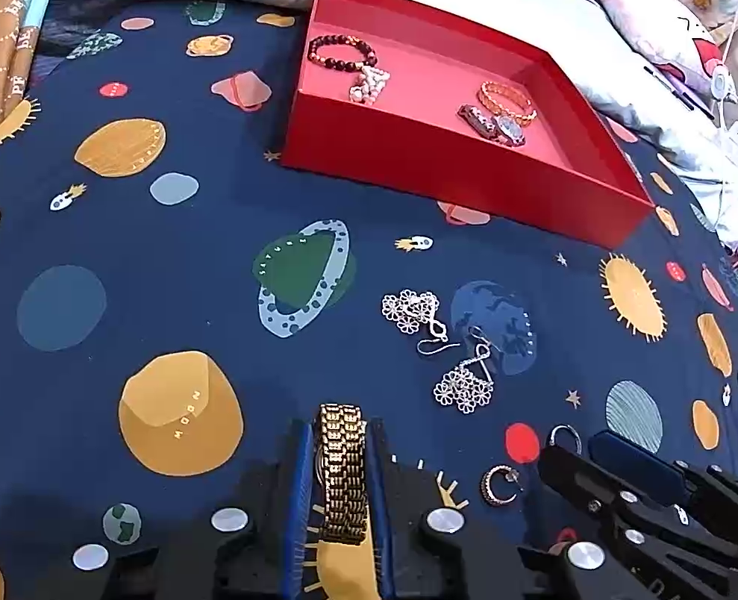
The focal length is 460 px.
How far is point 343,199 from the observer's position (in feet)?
0.784

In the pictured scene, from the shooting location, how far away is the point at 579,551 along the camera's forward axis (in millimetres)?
66

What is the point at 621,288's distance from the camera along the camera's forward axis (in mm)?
281

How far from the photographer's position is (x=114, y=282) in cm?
17.1

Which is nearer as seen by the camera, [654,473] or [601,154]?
[654,473]

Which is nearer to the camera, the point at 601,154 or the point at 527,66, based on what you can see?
the point at 601,154

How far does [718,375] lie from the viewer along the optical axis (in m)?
0.275

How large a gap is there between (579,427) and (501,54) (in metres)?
0.368

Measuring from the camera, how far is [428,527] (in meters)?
0.076

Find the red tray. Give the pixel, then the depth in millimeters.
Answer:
(457,179), 249 millimeters

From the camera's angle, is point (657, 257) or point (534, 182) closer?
point (534, 182)

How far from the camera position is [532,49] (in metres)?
0.397

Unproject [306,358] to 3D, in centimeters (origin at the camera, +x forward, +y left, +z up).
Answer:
(18.2, 2.5, -2.3)

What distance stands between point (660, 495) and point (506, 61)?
16.17 inches

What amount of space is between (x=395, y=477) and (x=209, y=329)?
0.358 ft

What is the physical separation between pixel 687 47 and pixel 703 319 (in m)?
0.904

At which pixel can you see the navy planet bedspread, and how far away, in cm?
(61,246), 17.2 cm

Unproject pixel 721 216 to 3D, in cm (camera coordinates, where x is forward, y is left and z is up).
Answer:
(56.1, -56.2, 13.5)

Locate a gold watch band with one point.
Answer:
(342,474)

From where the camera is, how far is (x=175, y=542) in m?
0.066
